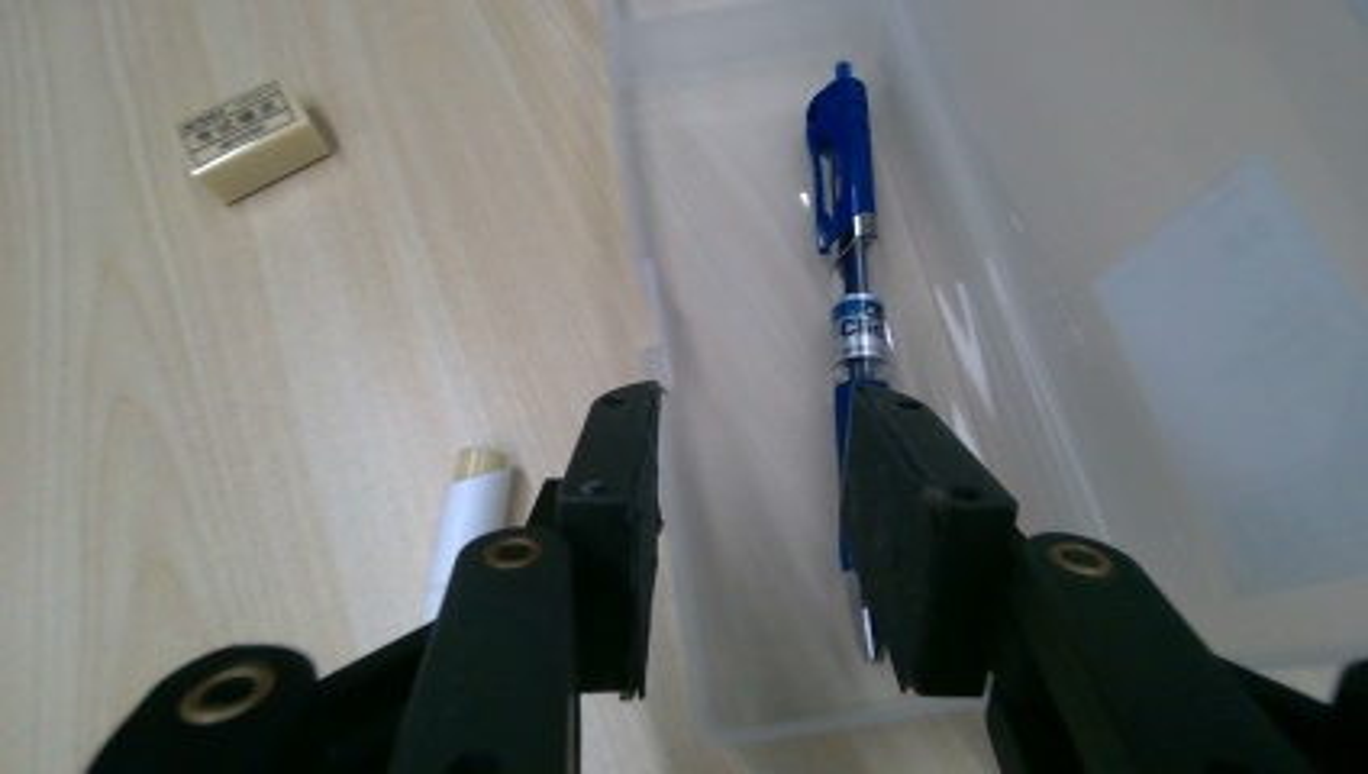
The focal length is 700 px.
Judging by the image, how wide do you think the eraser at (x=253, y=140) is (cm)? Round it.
approximately 3 centimetres

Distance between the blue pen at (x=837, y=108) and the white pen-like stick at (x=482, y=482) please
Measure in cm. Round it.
approximately 13 centimetres

